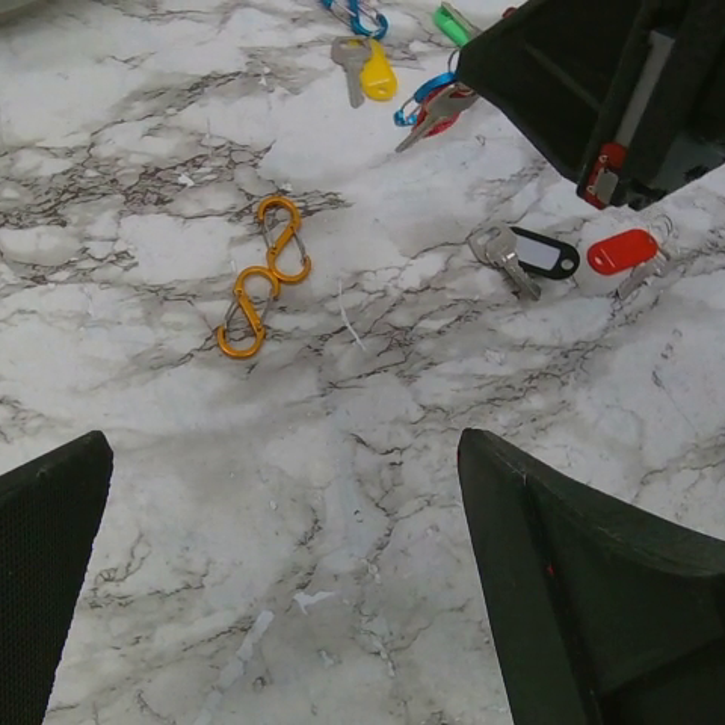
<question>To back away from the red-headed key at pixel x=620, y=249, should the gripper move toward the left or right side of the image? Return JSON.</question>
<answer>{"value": "left"}</answer>
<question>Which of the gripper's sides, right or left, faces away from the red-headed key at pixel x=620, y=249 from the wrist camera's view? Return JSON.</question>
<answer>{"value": "left"}</answer>
